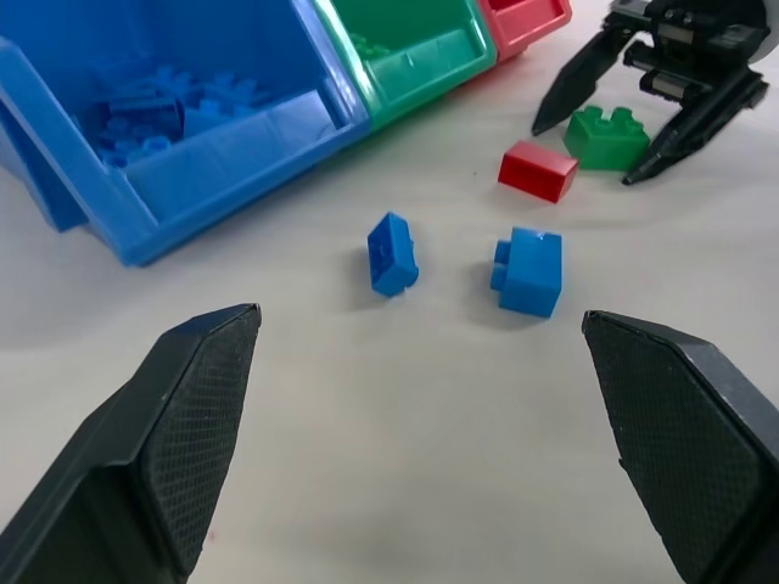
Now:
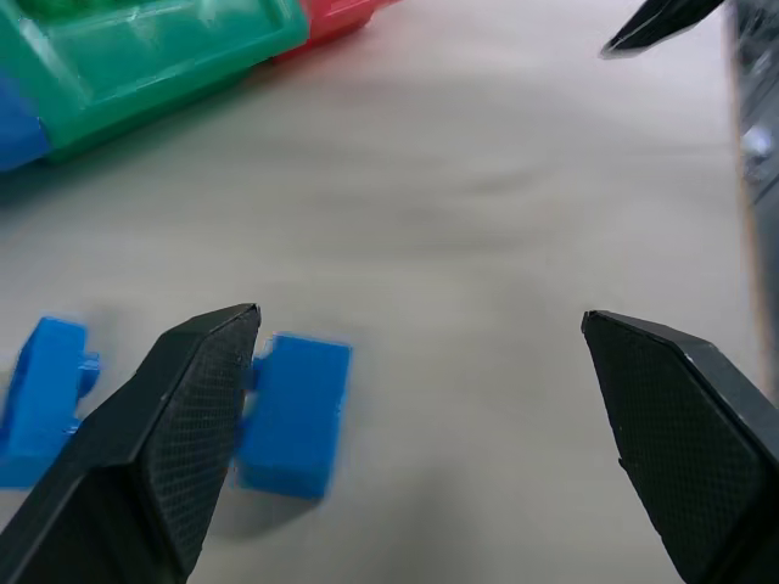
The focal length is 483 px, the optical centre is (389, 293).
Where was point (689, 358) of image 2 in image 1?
on the gripper
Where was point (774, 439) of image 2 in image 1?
on the gripper
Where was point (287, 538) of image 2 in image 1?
[539, 346]
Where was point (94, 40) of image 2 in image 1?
[387, 67]
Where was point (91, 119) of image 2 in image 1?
[385, 115]
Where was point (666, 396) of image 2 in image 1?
on the gripper
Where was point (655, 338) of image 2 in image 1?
on the gripper
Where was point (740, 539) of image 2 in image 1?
on the gripper
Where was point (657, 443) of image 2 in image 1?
on the gripper
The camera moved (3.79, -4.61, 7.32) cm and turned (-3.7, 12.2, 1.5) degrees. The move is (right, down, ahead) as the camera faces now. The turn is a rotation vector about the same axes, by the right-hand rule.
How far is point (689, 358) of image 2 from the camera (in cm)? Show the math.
Same point in image 1: it moves with the camera, so can't triangulate
Depth by eye: about 7.0 cm
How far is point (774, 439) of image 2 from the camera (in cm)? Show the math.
Same point in image 1: it moves with the camera, so can't triangulate
Depth by eye: about 5.7 cm
